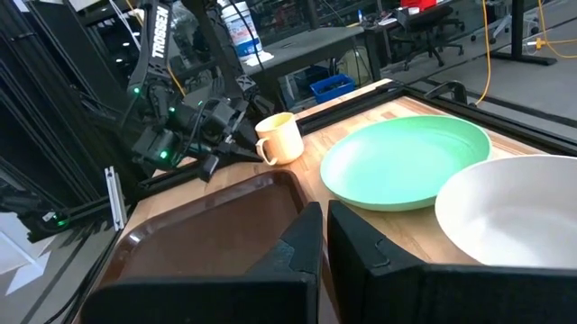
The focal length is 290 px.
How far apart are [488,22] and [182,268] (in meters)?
4.136

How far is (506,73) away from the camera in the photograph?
2588mm

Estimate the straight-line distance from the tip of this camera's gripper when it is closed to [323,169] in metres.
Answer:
0.375

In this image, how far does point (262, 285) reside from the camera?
1.35 inches

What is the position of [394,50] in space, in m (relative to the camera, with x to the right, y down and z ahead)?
(1.232, -1.375, 3.590)

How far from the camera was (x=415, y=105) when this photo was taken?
66.7 centimetres

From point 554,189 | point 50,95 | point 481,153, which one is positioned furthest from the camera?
point 50,95

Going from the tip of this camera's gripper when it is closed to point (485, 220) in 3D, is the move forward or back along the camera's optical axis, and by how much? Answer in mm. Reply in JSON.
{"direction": "forward", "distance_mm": 215}

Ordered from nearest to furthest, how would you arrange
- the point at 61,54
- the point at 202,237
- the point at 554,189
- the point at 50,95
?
the point at 554,189 < the point at 202,237 < the point at 50,95 < the point at 61,54

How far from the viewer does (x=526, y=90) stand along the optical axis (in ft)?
7.242

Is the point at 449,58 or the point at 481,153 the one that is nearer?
the point at 481,153

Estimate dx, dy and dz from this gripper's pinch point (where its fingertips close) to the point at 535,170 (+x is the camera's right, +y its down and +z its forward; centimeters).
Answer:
(24.4, -0.9, 19.6)

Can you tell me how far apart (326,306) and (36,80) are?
68.3 cm

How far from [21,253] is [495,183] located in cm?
323.6

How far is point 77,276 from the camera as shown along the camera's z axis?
1.979 meters

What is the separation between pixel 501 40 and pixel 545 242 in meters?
3.818

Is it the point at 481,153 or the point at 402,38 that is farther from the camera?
the point at 402,38

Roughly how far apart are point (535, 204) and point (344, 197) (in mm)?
213

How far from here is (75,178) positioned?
2.500 m

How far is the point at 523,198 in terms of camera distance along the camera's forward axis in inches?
12.47

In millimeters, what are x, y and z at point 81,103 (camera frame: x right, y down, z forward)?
(-446, -124, 605)

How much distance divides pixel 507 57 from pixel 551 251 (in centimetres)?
335.3

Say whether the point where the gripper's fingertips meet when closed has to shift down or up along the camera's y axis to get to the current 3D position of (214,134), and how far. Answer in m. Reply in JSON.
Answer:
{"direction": "up", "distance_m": 0.070}

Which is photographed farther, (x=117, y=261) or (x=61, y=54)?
(x=61, y=54)

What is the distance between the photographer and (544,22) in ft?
10.428

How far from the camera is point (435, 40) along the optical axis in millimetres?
3527

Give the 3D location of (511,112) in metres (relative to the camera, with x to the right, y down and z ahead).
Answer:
(1.504, -0.341, 2.005)
